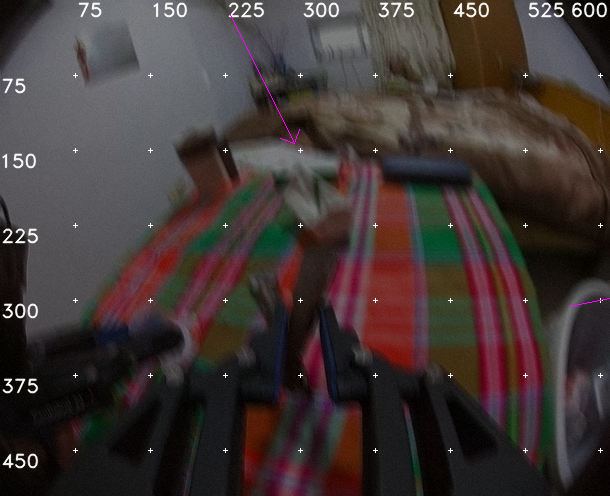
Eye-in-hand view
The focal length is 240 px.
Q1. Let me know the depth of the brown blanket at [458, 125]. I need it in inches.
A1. It's about 26.9 in away.

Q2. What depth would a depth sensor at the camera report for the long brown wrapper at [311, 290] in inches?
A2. Roughly 4.6 in.

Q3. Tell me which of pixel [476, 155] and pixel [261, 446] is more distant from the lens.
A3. Pixel [476, 155], it's more distant.

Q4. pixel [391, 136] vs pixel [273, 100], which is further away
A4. Pixel [273, 100] is farther.

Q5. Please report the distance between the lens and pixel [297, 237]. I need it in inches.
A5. Pixel [297, 237] sits about 10.4 in away.

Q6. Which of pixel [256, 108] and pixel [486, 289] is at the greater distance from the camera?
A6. Pixel [256, 108] lies farther out.

